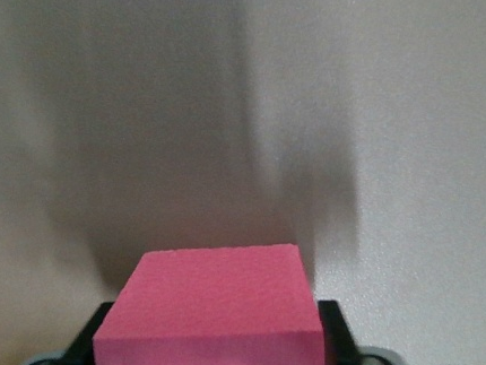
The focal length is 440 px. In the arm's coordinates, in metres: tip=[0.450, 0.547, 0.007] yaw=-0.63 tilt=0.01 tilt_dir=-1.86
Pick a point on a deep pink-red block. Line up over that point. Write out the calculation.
Deep pink-red block: pixel (209, 339)
Spot straight below the gripper: (220, 314)
Offset right in the picture ≈ 0.001 m
Offset up in the picture ≈ 0.021 m, after correcting for the viewing angle (in raw pixels, the point is below the landing spot)
Picture right, in the arm's axes = (cos(yaw), sin(yaw)) = (cos(-0.63), sin(-0.63)) = (0.808, -0.589)
Picture up, in the arm's axes = (-sin(yaw), cos(yaw)) = (0.589, 0.808)
Move = offset right × picture right + offset up × picture up = 0.001 × (0.808, -0.589) + 0.021 × (0.589, 0.808) = (0.013, 0.016) m
Goal = tip + move = (0.450, 0.547) + (0.013, 0.016) = (0.463, 0.563) m
Length of the move = √(0.013² + 0.016²) = 0.021 m
Lined up before moving (within 0.02 m)? 0.021 ≥ 0.02, so no
